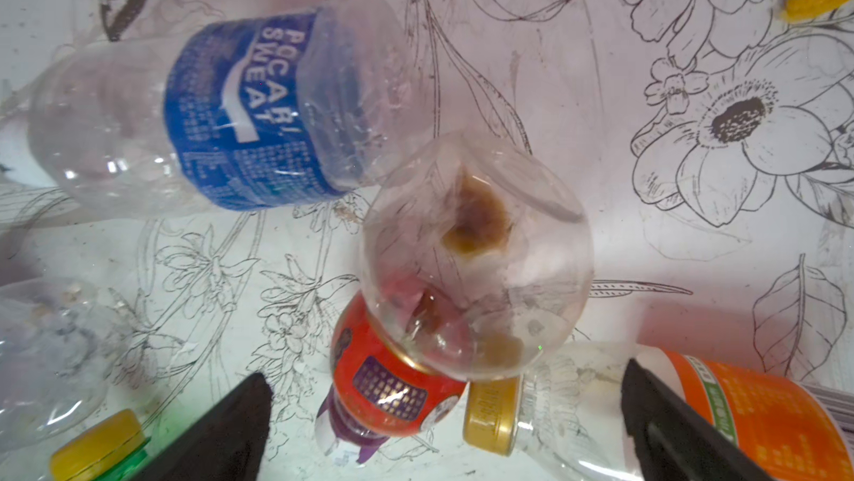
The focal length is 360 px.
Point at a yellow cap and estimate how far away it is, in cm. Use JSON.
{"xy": [105, 445], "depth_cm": 15.8}
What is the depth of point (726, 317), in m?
0.17
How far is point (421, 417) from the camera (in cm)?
12.7
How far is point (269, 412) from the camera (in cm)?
9.8
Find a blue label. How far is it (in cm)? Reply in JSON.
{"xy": [237, 131], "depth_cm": 11.0}
